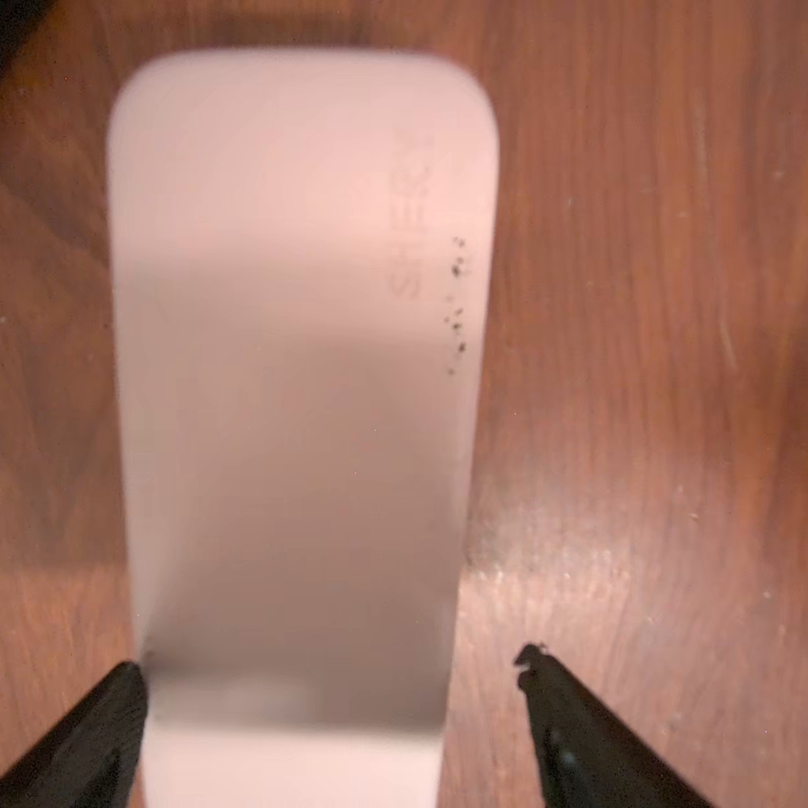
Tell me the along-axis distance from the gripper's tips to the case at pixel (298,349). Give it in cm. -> 2 cm
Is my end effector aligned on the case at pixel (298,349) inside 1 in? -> no
